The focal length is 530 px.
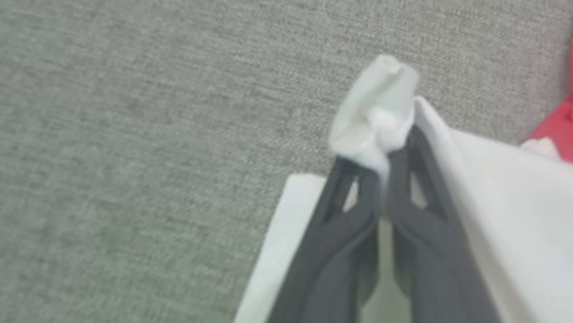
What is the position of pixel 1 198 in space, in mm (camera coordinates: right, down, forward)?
(-58, 7, 125)

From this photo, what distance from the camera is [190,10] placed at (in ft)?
0.470

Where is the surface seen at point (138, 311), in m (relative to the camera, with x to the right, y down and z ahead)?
(-0.028, 0.029, 0.116)

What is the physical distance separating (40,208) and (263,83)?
5.3 centimetres

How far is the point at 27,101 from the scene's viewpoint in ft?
0.439

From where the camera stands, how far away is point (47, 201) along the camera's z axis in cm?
12.4

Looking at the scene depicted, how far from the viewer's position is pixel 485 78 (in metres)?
0.133

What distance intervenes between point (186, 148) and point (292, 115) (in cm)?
2.5

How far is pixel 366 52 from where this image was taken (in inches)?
5.38

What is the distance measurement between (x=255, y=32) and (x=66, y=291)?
0.071 meters

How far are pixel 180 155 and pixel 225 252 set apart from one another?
0.080ft

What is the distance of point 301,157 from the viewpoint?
0.412ft

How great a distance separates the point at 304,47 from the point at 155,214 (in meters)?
0.053

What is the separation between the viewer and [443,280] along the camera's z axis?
0.070m

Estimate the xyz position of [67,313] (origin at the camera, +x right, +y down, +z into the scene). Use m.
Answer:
(-0.041, 0.029, 0.116)

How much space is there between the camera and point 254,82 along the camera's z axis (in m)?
0.134

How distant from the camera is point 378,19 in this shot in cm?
14.1
